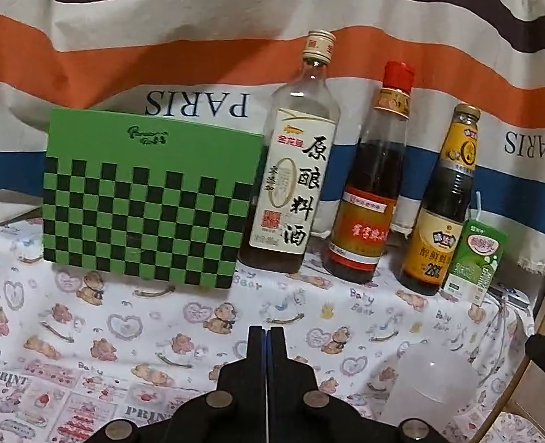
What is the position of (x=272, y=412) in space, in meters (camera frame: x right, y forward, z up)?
(0.000, 0.076, -0.051)

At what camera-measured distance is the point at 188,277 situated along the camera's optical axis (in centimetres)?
25.9

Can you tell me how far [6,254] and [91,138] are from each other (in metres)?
0.159

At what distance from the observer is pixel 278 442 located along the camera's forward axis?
0.212 feet

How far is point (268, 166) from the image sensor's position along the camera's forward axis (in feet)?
0.990

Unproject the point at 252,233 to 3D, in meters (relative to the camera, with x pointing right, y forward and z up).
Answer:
(-0.020, 0.317, -0.012)

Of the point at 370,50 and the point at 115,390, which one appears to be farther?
the point at 370,50

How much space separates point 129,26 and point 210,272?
0.808 feet

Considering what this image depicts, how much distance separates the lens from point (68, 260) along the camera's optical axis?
233 millimetres

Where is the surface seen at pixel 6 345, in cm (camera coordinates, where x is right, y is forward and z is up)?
(-29.6, 24.3, -12.9)

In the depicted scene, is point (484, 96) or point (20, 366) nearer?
point (20, 366)

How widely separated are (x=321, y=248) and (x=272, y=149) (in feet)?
0.486

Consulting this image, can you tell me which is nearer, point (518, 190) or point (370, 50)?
point (370, 50)

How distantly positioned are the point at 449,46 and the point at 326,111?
0.200m

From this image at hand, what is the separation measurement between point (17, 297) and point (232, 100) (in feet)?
1.074

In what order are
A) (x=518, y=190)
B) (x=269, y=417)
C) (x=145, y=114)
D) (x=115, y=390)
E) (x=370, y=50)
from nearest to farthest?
(x=269, y=417) → (x=115, y=390) → (x=370, y=50) → (x=145, y=114) → (x=518, y=190)

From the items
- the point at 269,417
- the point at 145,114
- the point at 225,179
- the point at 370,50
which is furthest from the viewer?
the point at 145,114

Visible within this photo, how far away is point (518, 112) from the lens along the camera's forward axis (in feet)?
1.182

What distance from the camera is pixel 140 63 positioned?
275mm

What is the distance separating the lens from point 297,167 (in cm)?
30.4

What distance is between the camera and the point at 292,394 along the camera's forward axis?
0.082 metres

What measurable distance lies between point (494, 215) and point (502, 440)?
12.97 inches

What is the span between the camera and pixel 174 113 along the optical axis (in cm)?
35.0
